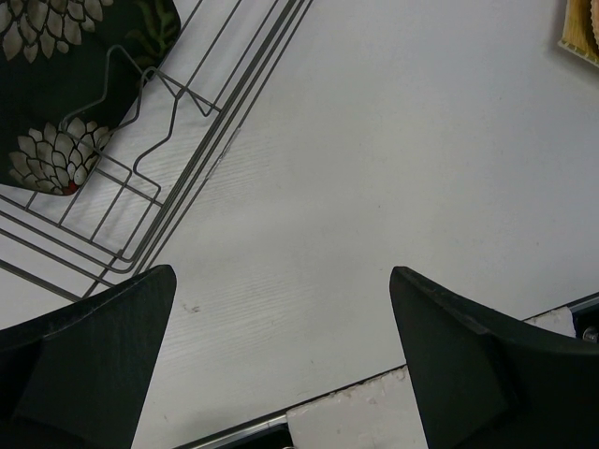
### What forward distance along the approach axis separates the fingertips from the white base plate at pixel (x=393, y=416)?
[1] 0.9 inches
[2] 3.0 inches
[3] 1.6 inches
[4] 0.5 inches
1

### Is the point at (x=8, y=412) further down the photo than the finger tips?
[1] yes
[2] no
1

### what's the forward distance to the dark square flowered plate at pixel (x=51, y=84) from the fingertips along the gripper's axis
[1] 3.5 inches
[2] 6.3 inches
2

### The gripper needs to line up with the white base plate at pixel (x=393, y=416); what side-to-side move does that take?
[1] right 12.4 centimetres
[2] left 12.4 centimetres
1

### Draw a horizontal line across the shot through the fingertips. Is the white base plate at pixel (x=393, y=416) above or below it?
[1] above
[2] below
2

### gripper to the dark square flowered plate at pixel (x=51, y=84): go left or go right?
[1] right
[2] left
2

